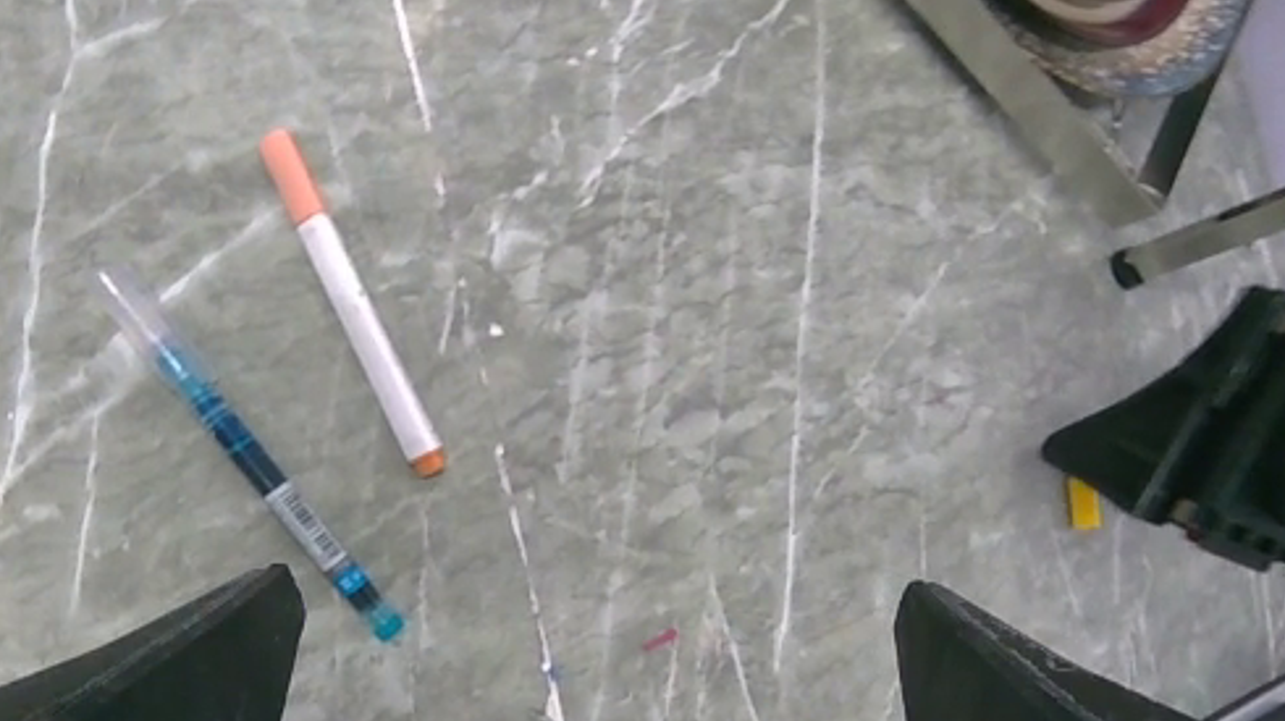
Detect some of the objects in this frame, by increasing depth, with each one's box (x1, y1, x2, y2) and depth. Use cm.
blue marker: [100, 270, 404, 642]; 31.4 cm
orange and white marker: [260, 128, 446, 477]; 33.9 cm

